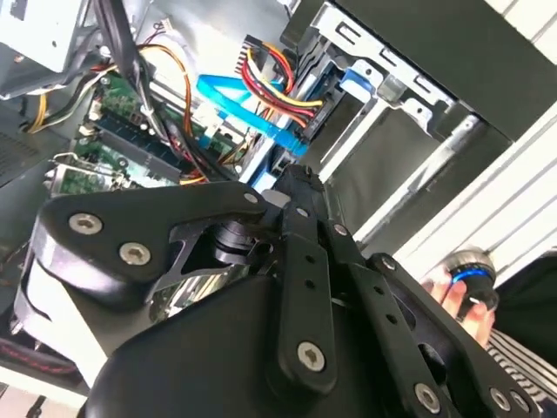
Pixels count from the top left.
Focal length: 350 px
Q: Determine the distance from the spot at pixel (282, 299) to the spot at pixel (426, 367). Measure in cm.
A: The Euclidean distance from the spot at pixel (282, 299) to the spot at pixel (426, 367) measures 3.4 centimetres.
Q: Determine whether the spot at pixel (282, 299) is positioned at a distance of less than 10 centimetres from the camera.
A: yes
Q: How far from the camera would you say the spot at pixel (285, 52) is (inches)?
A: In this image, the depth of the spot at pixel (285, 52) is roughly 11.5 inches.
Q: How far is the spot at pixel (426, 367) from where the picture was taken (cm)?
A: In this image, the depth of the spot at pixel (426, 367) is roughly 7.4 centimetres.
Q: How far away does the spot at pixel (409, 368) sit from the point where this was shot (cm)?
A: The spot at pixel (409, 368) has a depth from the camera of 7.1 centimetres.
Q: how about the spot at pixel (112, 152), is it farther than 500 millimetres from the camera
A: no
